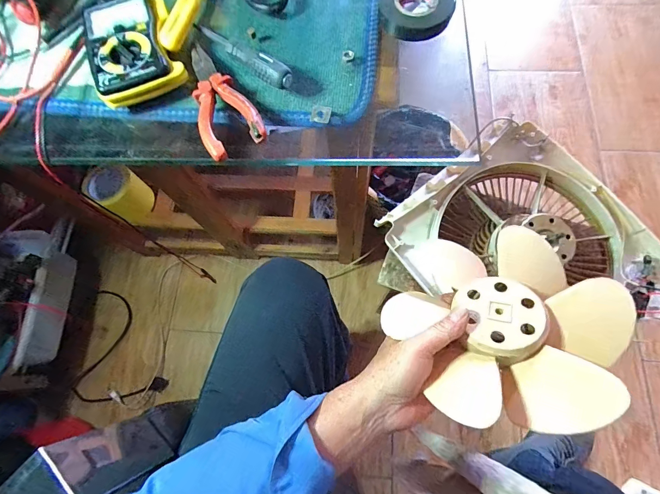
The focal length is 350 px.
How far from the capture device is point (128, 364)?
3.024ft

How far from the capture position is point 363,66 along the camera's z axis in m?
0.34

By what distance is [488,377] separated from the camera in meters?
0.32

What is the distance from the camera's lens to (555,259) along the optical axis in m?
0.40

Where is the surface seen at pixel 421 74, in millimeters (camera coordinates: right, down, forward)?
(277, -520, 1055)

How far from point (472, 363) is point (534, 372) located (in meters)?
0.06

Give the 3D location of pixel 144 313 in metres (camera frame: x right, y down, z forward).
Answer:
(-0.504, 0.181, 0.951)

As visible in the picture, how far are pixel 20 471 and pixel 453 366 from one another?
0.37 m

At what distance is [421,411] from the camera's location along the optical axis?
0.34 metres

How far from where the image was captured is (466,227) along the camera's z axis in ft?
1.89

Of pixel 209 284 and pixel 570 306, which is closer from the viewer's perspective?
pixel 570 306

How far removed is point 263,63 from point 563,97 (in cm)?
115.0

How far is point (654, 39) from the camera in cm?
116.9

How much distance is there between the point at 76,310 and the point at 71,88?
76.1cm

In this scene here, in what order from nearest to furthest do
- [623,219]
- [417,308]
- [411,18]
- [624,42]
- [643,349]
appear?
[411,18]
[417,308]
[623,219]
[643,349]
[624,42]

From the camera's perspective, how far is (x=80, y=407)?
875 mm

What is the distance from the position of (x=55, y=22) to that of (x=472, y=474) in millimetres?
744

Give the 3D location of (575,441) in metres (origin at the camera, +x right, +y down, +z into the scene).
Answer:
(0.539, 0.427, 0.767)

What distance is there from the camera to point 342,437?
1.084 ft

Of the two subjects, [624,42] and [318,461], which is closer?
[318,461]

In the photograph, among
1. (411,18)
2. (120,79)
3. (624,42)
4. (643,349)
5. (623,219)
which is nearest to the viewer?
(120,79)

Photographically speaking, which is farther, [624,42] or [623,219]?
[624,42]

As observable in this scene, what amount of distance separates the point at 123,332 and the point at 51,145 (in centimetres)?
75.6
